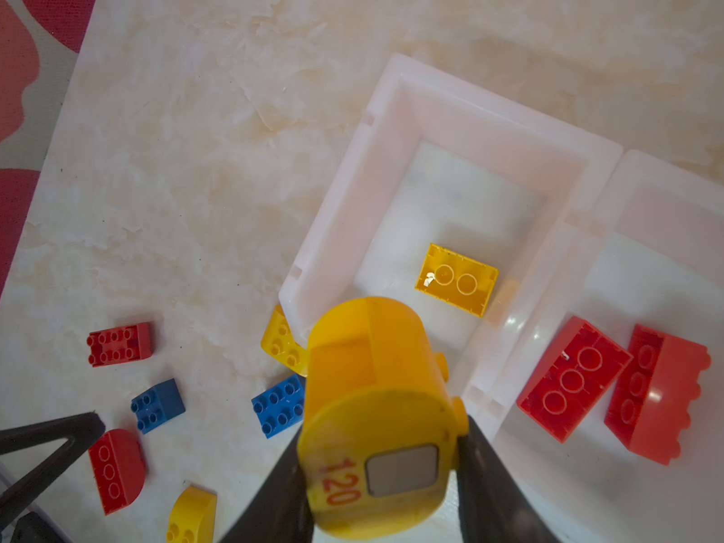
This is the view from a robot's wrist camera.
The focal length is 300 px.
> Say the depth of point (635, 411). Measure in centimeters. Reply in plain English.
16.2 cm or so.
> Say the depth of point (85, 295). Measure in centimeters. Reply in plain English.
35.3 cm or so.
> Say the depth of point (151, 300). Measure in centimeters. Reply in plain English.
32.1 cm or so.
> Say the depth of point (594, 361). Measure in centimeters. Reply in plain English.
17.3 cm or so.
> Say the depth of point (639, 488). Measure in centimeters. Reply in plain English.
17.3 cm or so.
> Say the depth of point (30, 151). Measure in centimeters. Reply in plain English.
39.6 cm or so.
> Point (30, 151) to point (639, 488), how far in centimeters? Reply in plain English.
The distance is about 65.8 cm.
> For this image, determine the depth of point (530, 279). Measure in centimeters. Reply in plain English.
The depth is 13.5 cm.
